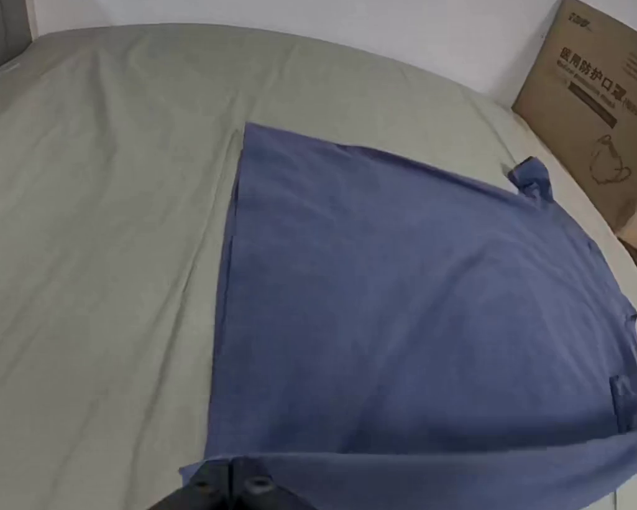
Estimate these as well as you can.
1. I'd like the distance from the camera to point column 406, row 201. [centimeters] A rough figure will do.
Roughly 40 cm
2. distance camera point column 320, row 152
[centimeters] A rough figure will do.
Roughly 41 cm
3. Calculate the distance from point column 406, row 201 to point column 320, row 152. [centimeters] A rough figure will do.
Roughly 11 cm
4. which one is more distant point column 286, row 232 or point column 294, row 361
Point column 286, row 232
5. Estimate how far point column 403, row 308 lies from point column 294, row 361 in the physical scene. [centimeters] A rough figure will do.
Roughly 11 cm
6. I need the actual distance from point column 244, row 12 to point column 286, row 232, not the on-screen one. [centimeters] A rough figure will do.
Roughly 82 cm
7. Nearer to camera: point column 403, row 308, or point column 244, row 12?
Point column 403, row 308
